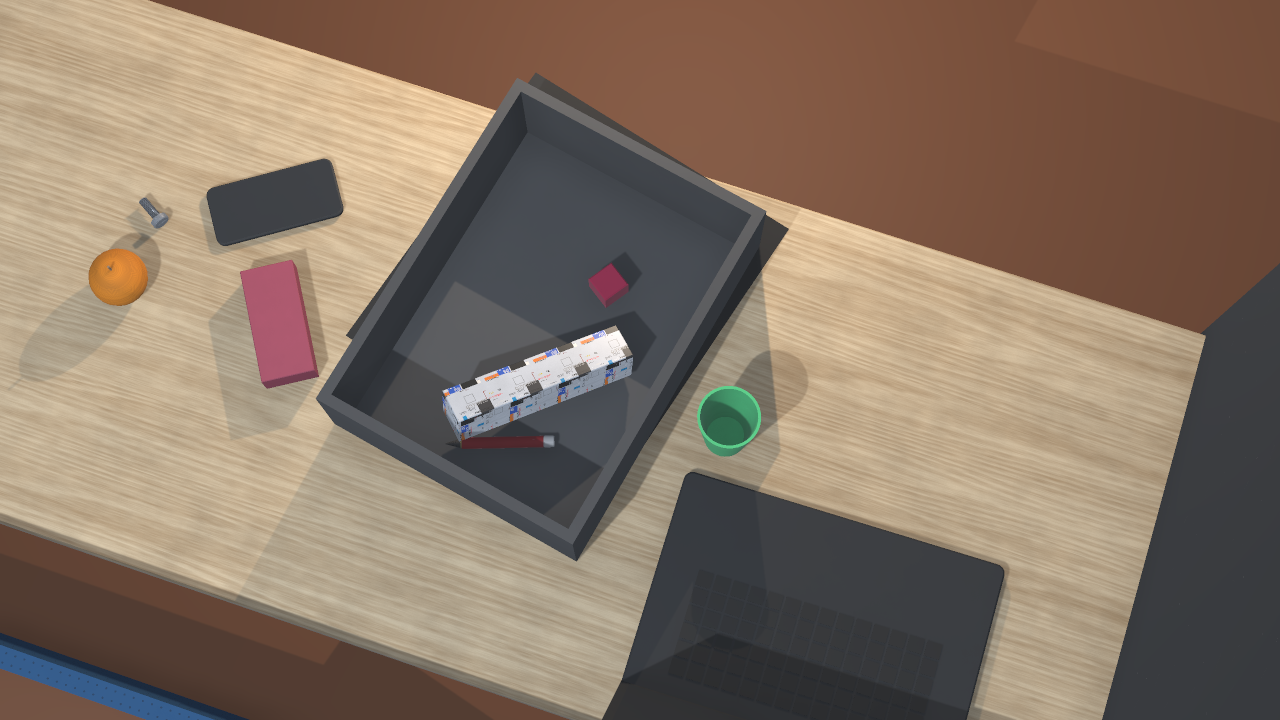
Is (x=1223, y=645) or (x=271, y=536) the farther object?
(x=271, y=536)

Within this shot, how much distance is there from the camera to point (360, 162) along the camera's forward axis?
6.744 ft

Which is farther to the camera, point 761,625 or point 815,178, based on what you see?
point 815,178

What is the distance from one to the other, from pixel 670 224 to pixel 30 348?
708 mm

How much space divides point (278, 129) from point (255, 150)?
3.5 cm

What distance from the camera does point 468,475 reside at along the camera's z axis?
1.85 metres

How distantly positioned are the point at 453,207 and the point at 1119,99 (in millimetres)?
1221

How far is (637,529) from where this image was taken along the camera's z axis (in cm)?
195.4

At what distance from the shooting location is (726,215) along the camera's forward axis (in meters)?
1.96

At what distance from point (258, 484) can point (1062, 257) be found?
1265 mm

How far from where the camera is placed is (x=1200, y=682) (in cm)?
158.2

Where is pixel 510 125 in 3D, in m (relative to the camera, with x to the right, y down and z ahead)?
(-0.139, -0.251, 1.978)

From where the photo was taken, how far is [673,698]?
1.89 metres

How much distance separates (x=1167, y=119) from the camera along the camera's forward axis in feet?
8.92

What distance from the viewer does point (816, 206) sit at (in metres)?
2.69

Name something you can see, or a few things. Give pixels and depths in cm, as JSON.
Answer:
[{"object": "laptop", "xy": [802, 617], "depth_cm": 191.8}, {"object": "bolt", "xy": [156, 216], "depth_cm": 202.0}]

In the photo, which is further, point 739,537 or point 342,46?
point 342,46

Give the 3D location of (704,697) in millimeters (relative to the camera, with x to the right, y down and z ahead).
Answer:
(66, 347, 1899)
